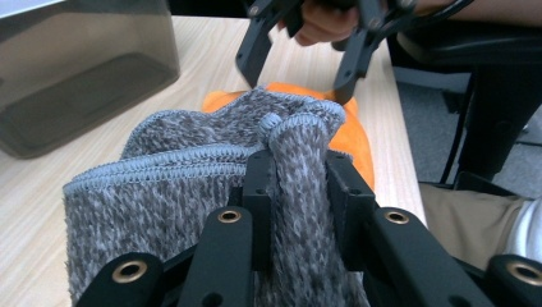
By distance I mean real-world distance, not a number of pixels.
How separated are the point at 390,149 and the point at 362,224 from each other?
203mm

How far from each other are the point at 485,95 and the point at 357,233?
0.408 meters

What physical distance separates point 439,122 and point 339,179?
4.541 ft

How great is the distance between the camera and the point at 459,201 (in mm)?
325

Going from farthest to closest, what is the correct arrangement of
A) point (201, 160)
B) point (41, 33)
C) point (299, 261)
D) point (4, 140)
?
1. point (4, 140)
2. point (41, 33)
3. point (201, 160)
4. point (299, 261)

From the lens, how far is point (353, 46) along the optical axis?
158mm

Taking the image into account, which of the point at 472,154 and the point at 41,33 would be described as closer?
the point at 41,33

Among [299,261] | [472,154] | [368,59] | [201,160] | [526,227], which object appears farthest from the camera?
[472,154]

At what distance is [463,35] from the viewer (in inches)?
11.38

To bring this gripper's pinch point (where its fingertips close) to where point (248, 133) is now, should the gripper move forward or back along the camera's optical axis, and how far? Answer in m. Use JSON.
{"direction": "forward", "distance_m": 0.054}

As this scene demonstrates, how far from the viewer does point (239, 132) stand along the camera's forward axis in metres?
0.170

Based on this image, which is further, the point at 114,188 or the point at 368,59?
the point at 368,59

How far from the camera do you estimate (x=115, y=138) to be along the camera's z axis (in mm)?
279

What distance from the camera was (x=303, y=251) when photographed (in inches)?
3.14

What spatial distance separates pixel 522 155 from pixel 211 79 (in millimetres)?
1295

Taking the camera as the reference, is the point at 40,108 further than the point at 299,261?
Yes

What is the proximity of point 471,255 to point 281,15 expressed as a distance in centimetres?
29.6

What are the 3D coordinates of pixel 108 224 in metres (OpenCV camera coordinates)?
(-0.053, 0.023, 0.090)

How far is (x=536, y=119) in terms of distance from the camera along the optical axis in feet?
3.957

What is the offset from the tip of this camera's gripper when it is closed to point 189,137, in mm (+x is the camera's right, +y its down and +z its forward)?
(-59, -17, 57)

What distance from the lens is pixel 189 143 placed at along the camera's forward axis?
0.167 metres

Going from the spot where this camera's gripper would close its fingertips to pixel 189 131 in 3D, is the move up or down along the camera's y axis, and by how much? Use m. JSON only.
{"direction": "up", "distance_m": 0.022}

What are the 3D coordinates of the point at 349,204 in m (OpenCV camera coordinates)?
(0.021, 0.014, 0.075)

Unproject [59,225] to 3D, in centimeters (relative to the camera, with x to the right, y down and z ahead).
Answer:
(-16.5, 5.6, 21.4)

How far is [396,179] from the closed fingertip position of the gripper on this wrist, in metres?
0.156

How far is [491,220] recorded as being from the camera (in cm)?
30.2

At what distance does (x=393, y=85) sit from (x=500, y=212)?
0.614 ft
